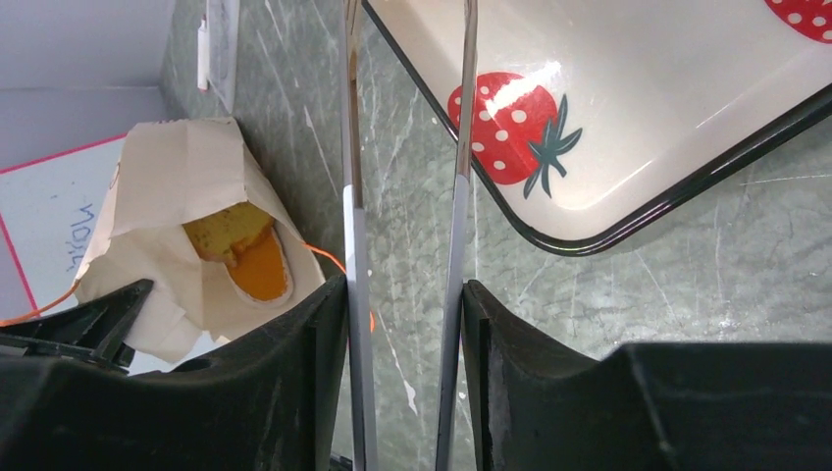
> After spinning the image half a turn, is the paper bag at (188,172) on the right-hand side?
yes
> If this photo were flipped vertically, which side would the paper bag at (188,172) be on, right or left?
left
